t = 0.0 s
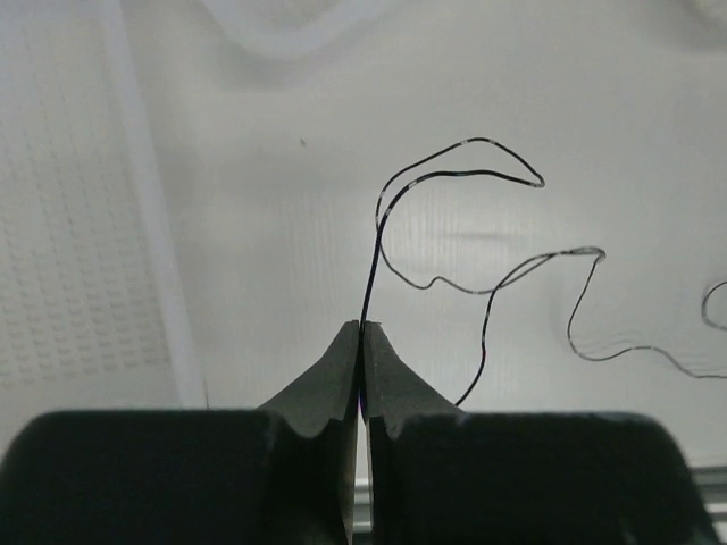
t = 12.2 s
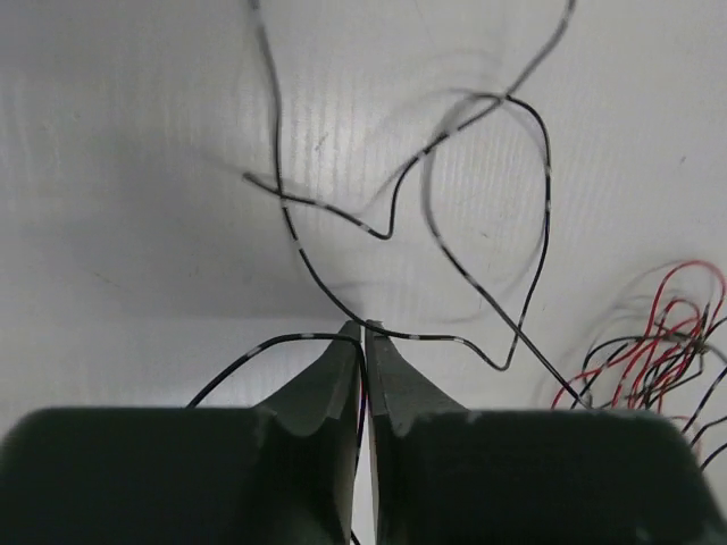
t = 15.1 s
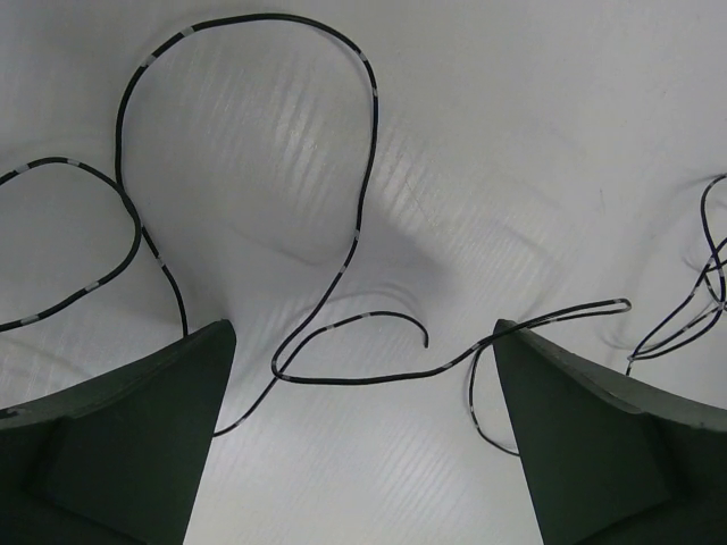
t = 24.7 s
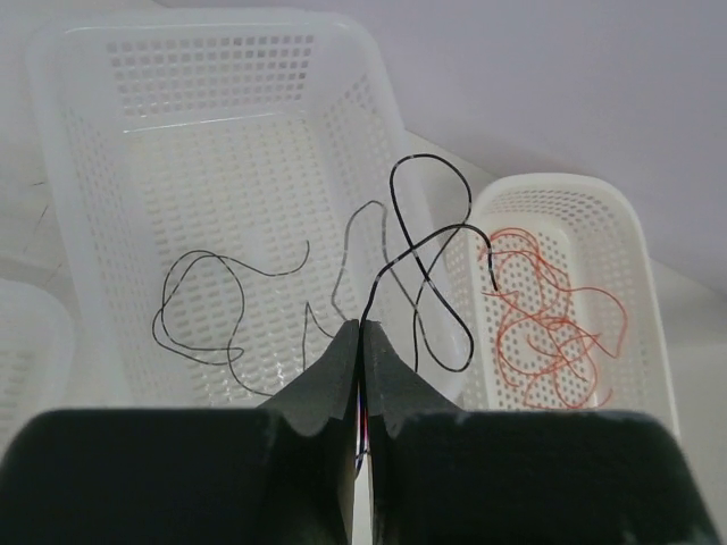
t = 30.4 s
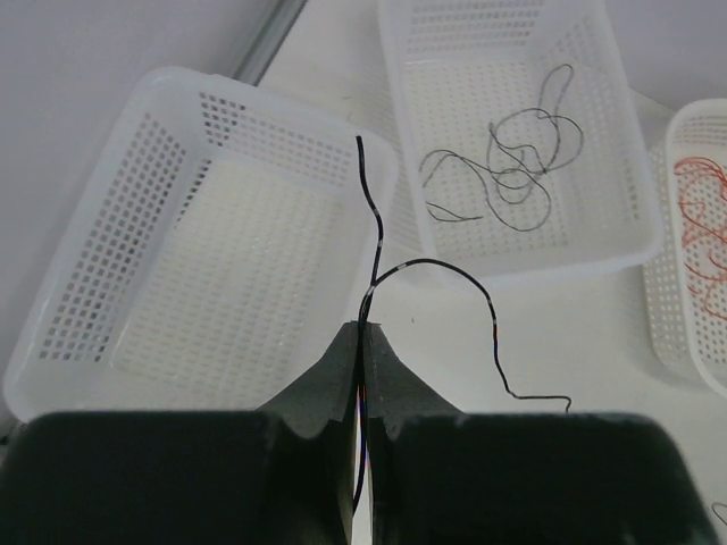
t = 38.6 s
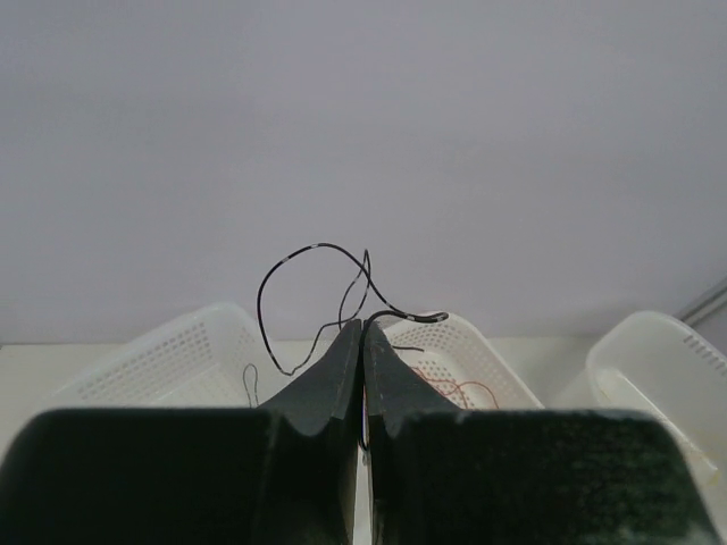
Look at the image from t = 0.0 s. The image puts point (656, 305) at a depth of 35 cm.
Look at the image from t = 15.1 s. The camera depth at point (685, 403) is 8 cm.
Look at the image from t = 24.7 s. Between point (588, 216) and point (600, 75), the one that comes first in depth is point (600, 75).
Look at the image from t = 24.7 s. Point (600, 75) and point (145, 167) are 40 cm apart.
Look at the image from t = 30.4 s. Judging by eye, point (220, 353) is 48 cm from the camera.
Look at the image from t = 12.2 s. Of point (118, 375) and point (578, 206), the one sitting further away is point (578, 206).
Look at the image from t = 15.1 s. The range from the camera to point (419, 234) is 16 cm.
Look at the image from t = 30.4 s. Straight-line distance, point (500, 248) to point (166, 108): 40 cm.
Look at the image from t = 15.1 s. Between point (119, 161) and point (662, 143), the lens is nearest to point (119, 161).
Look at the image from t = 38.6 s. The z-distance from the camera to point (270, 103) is 40 cm.
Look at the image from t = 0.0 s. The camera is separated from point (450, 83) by 33 cm.
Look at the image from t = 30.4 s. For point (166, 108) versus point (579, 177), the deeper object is point (579, 177).
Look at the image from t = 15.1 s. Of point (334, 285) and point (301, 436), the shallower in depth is point (334, 285).
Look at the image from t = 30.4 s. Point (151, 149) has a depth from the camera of 45 cm.
